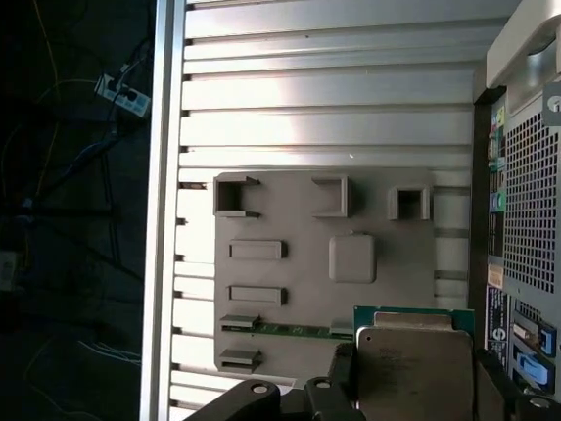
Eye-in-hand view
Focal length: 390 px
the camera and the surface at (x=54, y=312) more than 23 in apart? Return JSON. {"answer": true}
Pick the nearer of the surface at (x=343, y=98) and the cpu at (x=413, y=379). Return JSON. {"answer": "cpu at (x=413, y=379)"}
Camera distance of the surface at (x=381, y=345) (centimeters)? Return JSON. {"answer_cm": 14.8}
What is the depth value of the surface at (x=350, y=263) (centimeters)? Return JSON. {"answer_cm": 22.7}
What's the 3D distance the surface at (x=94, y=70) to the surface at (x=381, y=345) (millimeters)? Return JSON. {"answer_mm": 1518}
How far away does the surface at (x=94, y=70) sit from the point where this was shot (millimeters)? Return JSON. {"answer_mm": 1379}
